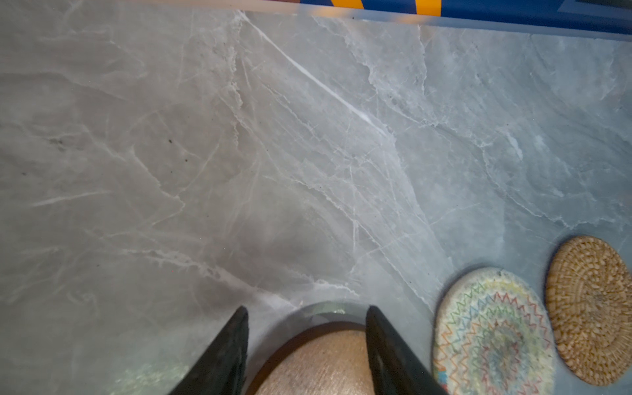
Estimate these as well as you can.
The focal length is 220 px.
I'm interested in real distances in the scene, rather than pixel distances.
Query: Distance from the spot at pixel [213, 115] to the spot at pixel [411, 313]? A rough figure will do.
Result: About 0.16m, straight-line.
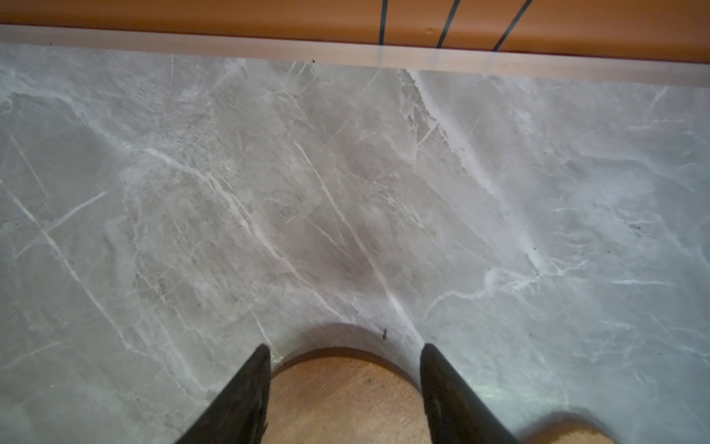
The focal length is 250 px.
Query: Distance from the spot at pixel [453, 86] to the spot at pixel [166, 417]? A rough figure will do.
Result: About 0.23m, straight-line.
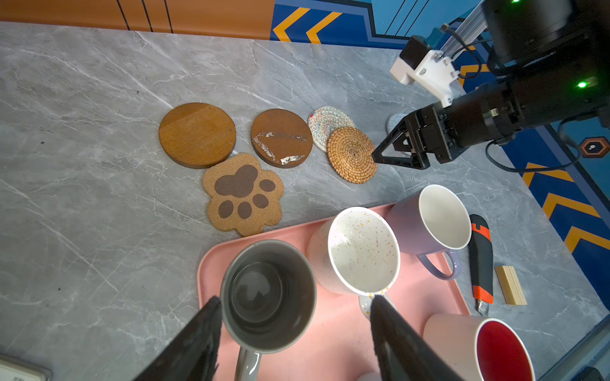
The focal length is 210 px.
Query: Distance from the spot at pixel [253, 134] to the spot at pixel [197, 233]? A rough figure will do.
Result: About 0.17m, straight-line.
